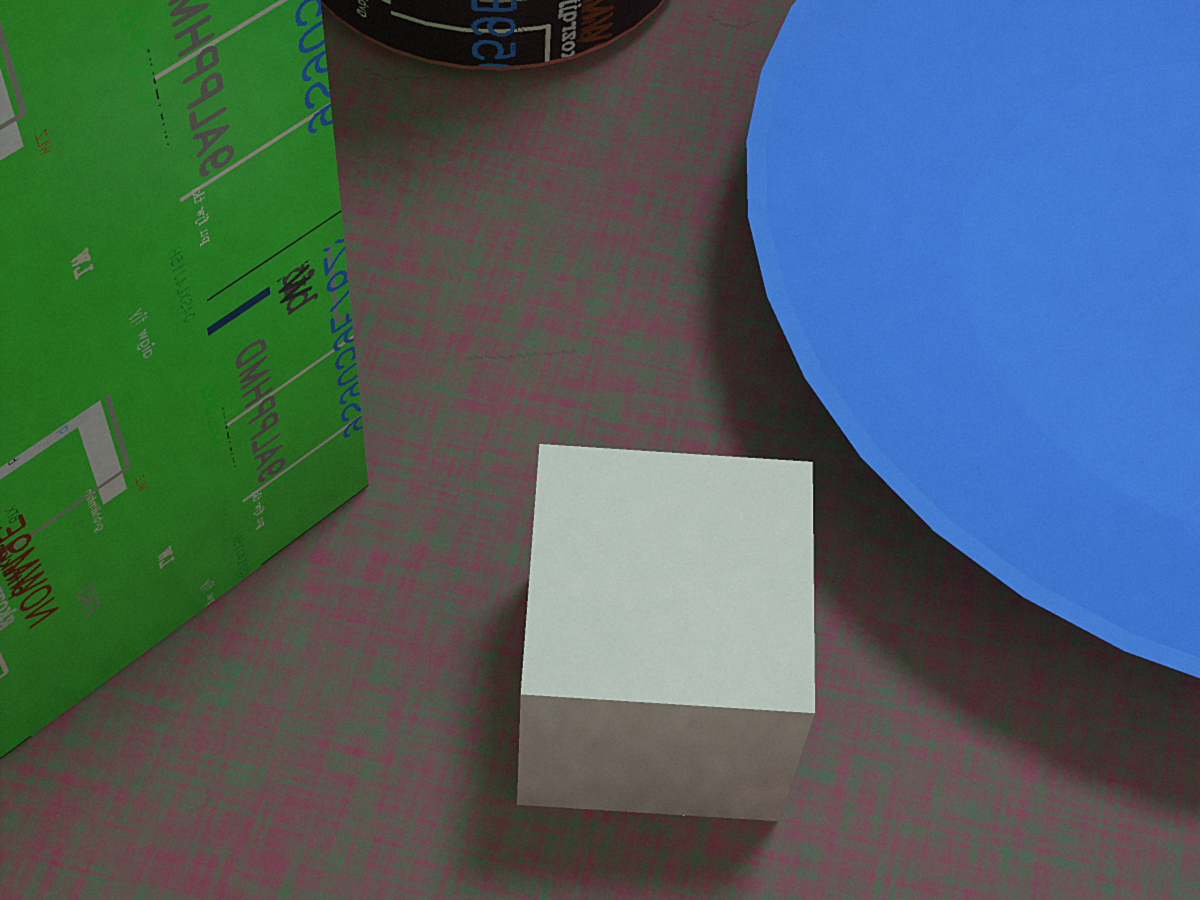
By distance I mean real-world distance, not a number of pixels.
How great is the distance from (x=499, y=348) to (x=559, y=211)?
0.098 ft

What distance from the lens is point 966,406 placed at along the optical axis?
0.308 m

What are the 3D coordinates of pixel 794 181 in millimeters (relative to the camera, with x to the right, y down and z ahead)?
(31, -42, 313)

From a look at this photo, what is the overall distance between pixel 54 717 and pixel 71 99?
11.3cm

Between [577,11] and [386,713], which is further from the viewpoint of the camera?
[577,11]

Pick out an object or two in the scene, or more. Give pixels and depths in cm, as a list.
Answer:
- cube [667, 633]: 25.4 cm

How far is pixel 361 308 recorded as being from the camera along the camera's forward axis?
32.3 centimetres

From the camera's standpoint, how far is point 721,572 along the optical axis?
25.9 centimetres

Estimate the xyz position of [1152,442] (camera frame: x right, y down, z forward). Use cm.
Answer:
(8.6, -0.1, 31.2)

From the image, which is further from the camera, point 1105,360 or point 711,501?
point 1105,360

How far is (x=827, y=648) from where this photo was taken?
29.5 cm

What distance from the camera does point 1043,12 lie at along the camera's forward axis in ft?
1.152

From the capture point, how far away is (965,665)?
0.295 meters

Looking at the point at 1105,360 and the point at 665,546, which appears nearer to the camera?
the point at 665,546

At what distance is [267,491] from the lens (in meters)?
0.283

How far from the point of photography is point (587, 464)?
10.49 inches

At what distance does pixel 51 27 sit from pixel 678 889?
0.146 metres

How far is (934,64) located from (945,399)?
2.66 inches
